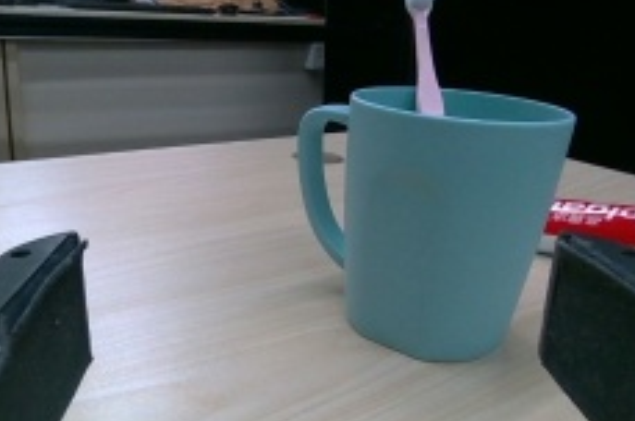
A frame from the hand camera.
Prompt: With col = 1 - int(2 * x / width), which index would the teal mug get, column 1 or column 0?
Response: Column 0

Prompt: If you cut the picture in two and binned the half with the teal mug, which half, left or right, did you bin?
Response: Right

